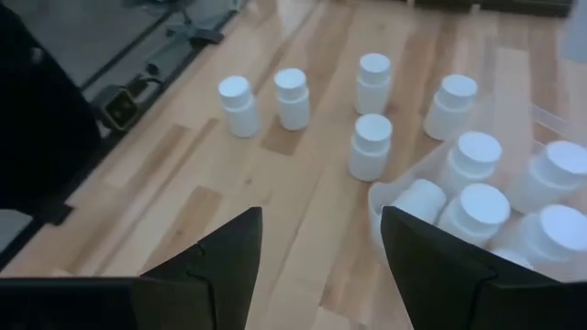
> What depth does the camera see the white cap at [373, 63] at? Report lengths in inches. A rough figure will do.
14 in
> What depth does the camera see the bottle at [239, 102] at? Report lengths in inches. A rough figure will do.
13 in
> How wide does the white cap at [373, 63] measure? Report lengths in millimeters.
34 mm
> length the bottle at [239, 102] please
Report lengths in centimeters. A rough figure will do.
8 cm
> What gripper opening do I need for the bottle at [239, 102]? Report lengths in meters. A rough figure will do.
0.04 m
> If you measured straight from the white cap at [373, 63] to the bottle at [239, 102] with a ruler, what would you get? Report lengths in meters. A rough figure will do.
0.16 m
